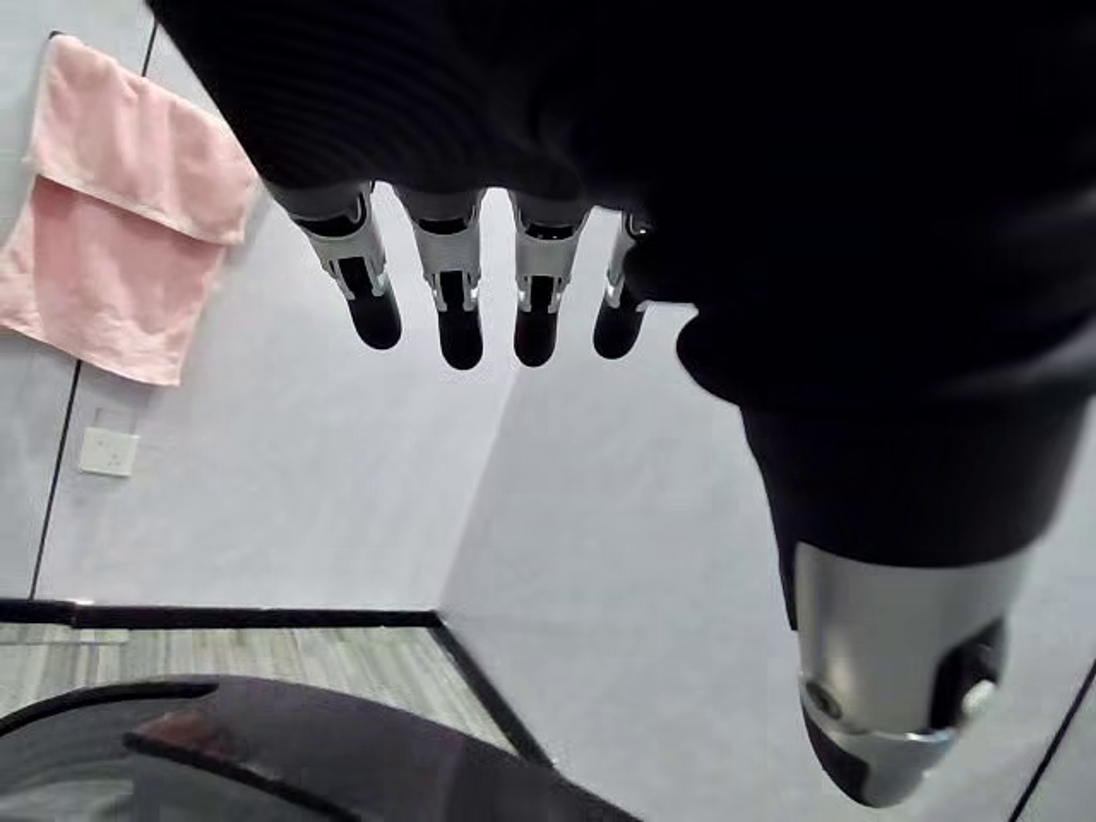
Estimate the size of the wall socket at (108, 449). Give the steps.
Actual size: about 8.4 cm
Edges: (103, 475), (112, 430)
Apparent size = sqrt((112 - 103)^2 + (475 - 430)^2) = 46 px
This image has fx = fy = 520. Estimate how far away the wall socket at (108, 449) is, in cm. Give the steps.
Depth = focal length * actual size / apparent size = 520 * 8.4 / 46 = 95.0 cm
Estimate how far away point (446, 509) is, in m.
1.338
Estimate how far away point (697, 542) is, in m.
0.919
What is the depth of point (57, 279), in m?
0.813
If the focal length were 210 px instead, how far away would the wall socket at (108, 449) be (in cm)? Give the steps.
Depth = focal length * actual size / apparent size = 210 * 8.4 / 46 = 38.3 cm
